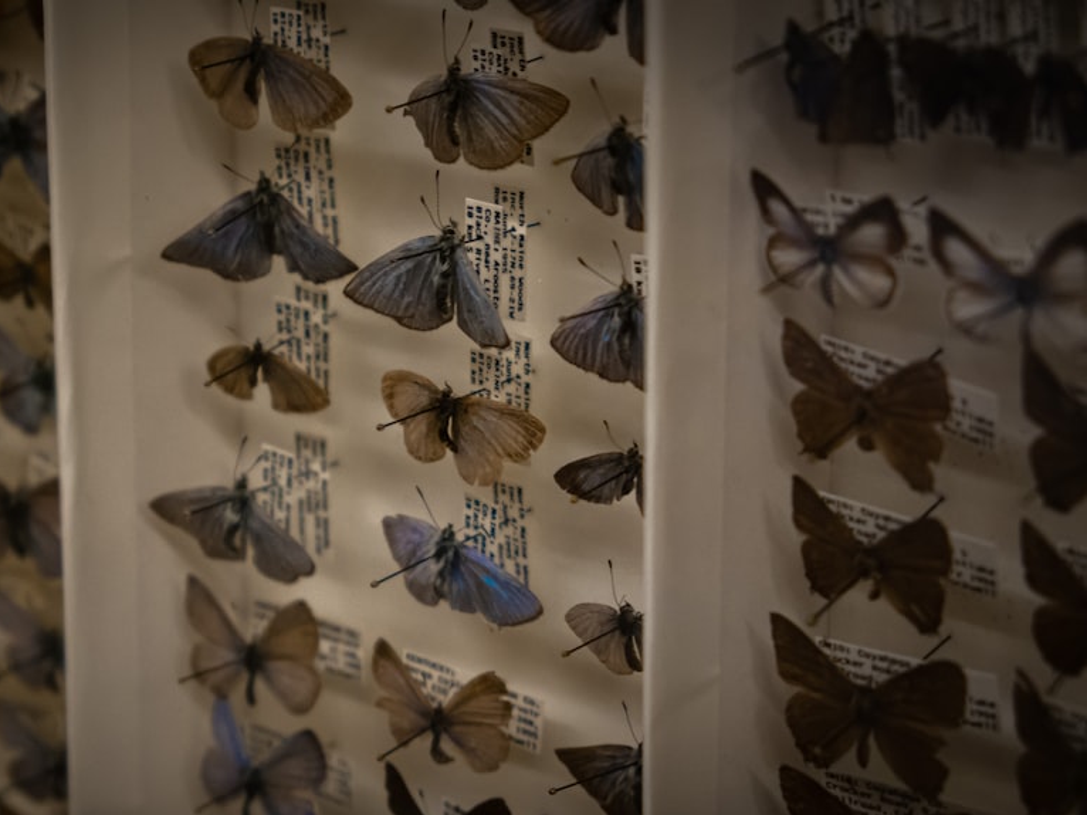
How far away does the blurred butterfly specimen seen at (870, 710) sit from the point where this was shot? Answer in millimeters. about 320 mm
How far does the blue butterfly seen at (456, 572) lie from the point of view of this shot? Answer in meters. about 0.358 m
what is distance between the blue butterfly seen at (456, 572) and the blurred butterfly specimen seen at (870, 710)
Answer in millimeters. about 74 mm
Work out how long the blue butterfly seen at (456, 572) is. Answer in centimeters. about 2.9 cm
